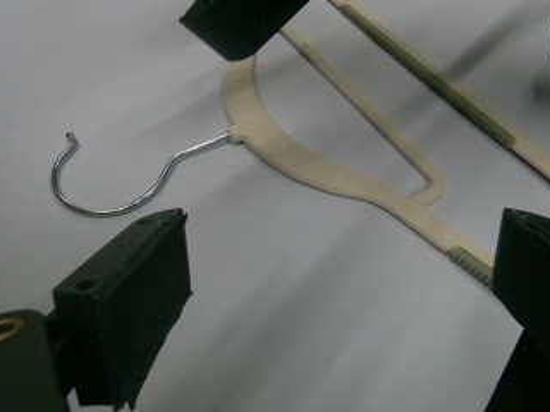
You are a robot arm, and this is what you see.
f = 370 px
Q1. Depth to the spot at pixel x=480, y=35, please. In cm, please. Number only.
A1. 24.4

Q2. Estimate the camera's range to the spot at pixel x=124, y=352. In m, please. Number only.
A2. 0.066

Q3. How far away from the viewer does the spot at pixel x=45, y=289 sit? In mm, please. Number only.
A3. 137

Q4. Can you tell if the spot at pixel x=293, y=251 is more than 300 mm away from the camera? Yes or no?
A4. no

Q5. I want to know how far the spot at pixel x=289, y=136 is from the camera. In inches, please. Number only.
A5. 7.1

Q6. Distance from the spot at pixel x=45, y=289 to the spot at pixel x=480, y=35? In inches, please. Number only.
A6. 11.3

